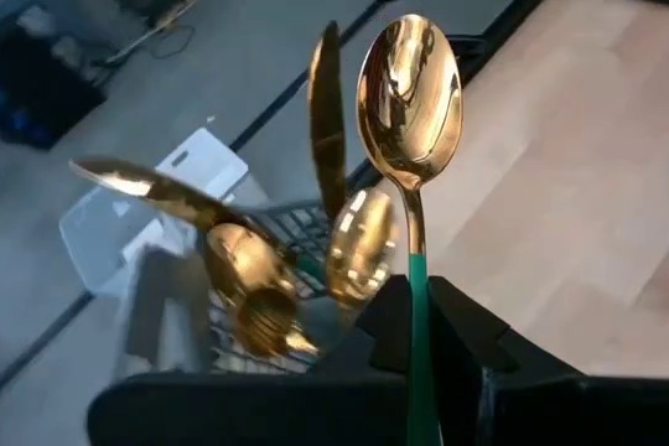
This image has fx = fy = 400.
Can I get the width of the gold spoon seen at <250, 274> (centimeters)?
3.9 cm.
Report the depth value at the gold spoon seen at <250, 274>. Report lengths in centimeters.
21.9 cm.
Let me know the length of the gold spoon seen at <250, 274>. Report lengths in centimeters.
7.5 cm.
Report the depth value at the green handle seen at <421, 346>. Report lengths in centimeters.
8.6 cm.
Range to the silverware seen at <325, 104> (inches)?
8.3 in.
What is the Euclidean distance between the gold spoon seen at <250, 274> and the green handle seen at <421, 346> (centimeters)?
15.4 cm.
